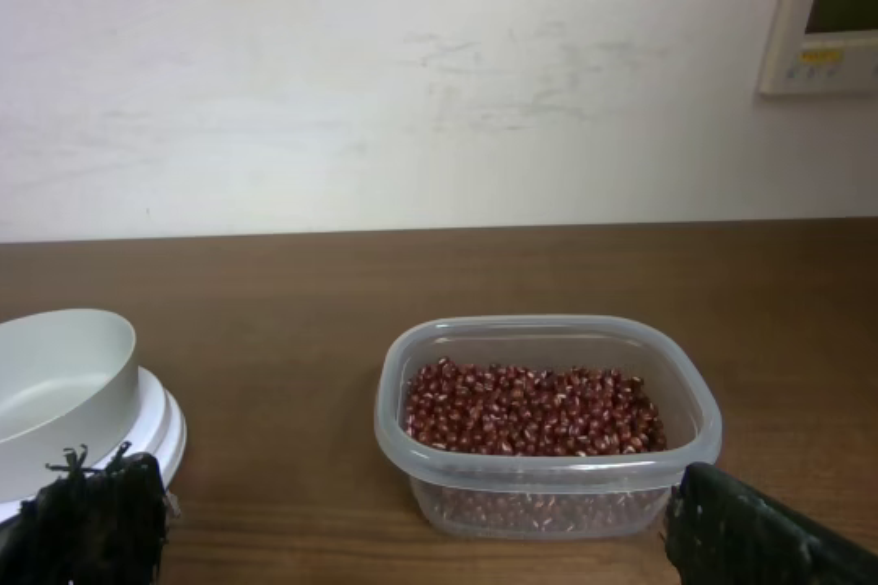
1. Relative to the TCP, is the bowl at [496, 496] off to the right?
Yes.
2. Need the vertical delta between the gripper's pointing axis and the bowl at [496, 496] in gripper coordinates. [cm] Leave out the unit. Count up as positive.
-11.1
3. In gripper-forward terms, how far away is the bowl at [496, 496] from the tips? [cm] Leave out the unit.
10.6
